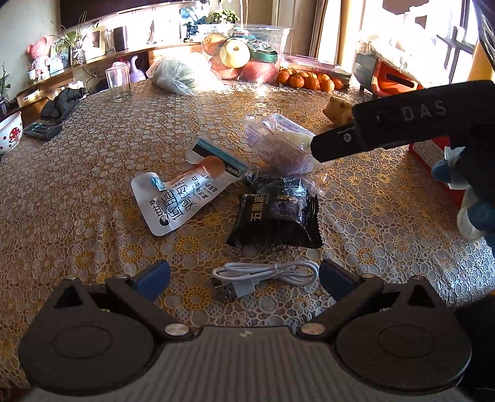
what length is the yellowish bun near (278, 144)
In cm, please.
Answer:
~8.6 cm
What is the direct line distance between the black snack packet near (275, 221) and the red box near (433, 158) in cm?
Answer:
~31.0 cm
Can you tell how far the red box near (433, 158) is from the camera in cm?
Answer:
~27.2 cm
Find the depth of the yellowish bun near (278, 144). In cm, please.
Answer:
~20.8 cm
How far back from the lens is the black snack packet near (275, 221) in cm?
Answer:
~16.6 cm
